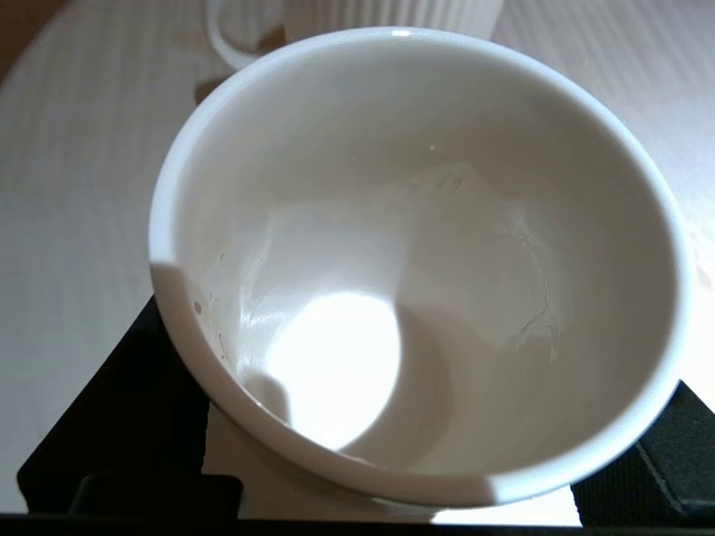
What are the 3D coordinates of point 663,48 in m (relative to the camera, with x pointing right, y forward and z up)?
(0.212, 0.344, 0.152)

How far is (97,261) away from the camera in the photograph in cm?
22.6

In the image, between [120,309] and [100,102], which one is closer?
[120,309]

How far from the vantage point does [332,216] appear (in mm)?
136

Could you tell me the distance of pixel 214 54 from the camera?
0.298 metres

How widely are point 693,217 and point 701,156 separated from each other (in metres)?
0.050

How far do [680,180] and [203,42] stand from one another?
0.986 feet

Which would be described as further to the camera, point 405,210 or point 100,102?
point 100,102

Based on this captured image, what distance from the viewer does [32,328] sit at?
8.18 inches

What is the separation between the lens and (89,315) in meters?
0.213

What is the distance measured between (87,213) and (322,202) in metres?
0.167

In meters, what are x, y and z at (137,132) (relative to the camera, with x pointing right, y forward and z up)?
(-0.124, 0.265, 0.076)

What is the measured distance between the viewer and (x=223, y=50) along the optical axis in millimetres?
301

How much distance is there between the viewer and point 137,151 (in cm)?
25.9

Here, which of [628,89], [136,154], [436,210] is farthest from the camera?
[628,89]

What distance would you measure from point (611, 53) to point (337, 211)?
29.9 cm

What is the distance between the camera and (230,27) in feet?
1.020

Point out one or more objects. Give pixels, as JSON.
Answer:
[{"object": "plain white cup", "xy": [415, 268]}]
